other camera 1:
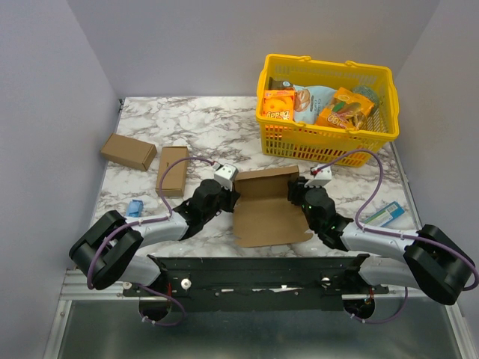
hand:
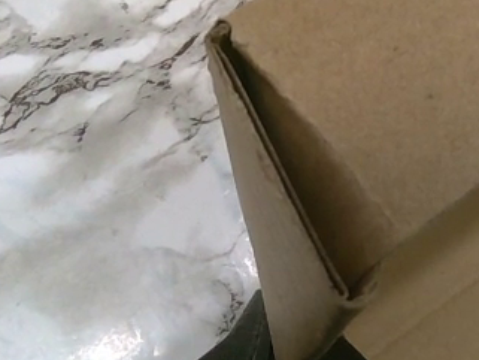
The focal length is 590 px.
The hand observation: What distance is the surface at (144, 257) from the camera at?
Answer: 20.7 cm
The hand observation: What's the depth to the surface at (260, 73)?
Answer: 8.0 cm
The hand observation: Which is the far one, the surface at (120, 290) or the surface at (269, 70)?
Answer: the surface at (120, 290)
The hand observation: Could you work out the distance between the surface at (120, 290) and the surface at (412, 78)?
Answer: 15.2 cm
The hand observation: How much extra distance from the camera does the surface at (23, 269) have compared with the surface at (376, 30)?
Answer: 12.6 cm
